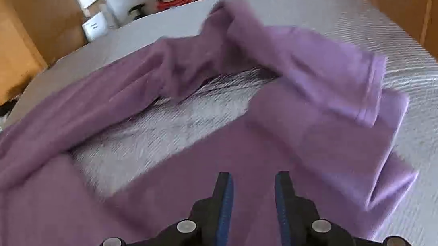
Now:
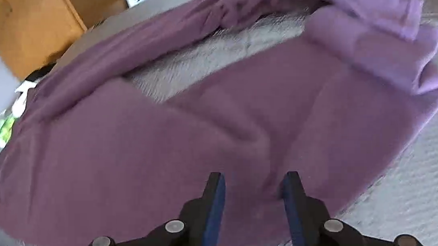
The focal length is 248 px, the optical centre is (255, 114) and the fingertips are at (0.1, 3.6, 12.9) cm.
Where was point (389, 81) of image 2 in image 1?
[341, 191]
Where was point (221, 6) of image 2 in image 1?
[158, 78]
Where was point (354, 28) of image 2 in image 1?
[304, 115]
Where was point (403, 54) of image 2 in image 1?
[360, 153]
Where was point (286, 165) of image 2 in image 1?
out of view
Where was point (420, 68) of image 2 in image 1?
[376, 176]
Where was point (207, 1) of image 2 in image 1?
[145, 66]
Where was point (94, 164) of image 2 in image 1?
out of view
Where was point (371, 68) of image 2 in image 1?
[323, 176]
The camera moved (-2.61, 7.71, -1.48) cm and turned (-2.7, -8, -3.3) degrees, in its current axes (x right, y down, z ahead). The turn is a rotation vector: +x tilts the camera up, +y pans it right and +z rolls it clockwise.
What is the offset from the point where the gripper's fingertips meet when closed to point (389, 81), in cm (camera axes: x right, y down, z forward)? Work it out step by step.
Match in image 1: (341, 191)
Lens distortion: too large to triangulate
Depth by eye ≈ 17.7 cm
Right of the camera ≈ 10.7 cm
Down from the camera ≈ -2.7 cm
Offset = (right, down, depth) − fingertips = (10.7, -2.7, 17.7) − (0.1, 3.6, 12.9) = (10.6, -6.3, 4.8) cm
Between the fingers? no
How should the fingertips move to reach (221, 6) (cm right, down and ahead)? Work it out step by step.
Match in image 1: (158, 78)
Lens distortion: too large to triangulate
Depth by eye ≈ 30.7 cm
Right of the camera ≈ -4.5 cm
Down from the camera ≈ -14.4 cm
Offset = (right, down, depth) − fingertips = (-4.5, -14.4, 30.7) − (0.1, 3.6, 12.9) = (-4.6, -18.0, 17.8) cm
Between the fingers? no
